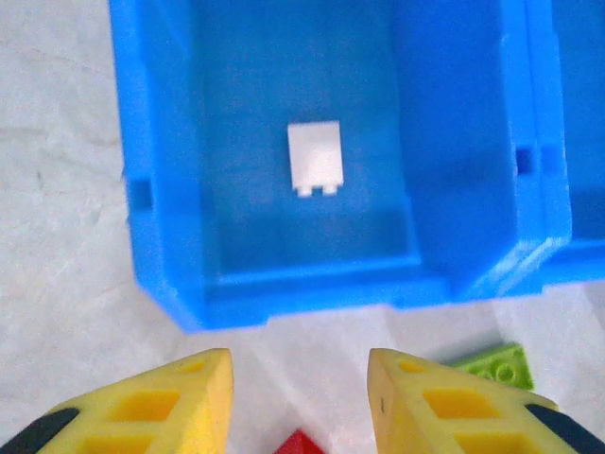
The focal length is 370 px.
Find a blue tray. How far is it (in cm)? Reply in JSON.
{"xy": [161, 265], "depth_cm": 13.0}
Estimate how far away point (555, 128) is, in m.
0.138
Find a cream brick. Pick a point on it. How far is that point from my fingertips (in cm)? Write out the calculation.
Where the fingertips would meet: at (300, 368), depth ≈ 9.3 cm
Cream brick: at (315, 159), depth ≈ 22.6 cm
Forward = object depth − fingertip depth = 22.6 − 9.3 = 13.3 cm
Right of the fingertips ≈ 1.0 cm
Down from the fingertips ≈ -7.7 cm
Total distance = √(forward² + right² + down²) = √(13.3² + 1.0² + (-7.7)²) = 15.4 cm
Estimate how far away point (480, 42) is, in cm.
14.9
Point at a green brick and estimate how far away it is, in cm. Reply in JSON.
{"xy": [496, 364], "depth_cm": 24.4}
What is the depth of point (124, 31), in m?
0.130
